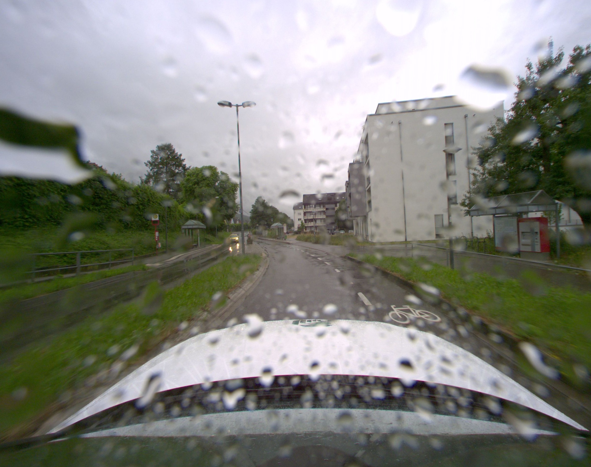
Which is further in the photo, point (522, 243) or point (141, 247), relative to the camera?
point (141, 247)

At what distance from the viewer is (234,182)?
2215 inches

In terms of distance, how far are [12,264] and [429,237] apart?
28085 millimetres

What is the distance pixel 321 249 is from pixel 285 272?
1049cm

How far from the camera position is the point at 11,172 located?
11.1 m

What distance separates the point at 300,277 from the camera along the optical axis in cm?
788

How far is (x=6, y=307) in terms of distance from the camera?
20.0 ft

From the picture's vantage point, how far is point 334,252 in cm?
1668

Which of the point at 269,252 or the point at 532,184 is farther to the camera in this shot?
the point at 269,252

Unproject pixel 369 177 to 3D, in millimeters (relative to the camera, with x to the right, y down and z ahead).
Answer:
(8514, -6383, 26932)

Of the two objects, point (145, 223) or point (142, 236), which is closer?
point (142, 236)

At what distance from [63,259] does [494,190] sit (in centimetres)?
2075

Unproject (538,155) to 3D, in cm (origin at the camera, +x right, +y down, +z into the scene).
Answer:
(1320, -419, 1224)

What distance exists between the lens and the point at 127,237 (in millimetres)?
18325

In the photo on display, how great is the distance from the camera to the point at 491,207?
36.7 ft

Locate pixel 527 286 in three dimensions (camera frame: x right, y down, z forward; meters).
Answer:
(4.44, 1.01, 4.37)

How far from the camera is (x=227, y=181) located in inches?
2104

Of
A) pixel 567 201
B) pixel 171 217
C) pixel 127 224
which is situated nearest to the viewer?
pixel 567 201

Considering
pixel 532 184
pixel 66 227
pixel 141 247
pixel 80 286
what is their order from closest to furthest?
pixel 80 286 → pixel 532 184 → pixel 66 227 → pixel 141 247

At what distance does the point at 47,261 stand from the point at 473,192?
22.2 meters

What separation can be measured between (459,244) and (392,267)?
35.4ft

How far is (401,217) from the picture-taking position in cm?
2434

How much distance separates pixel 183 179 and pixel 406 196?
4368 cm
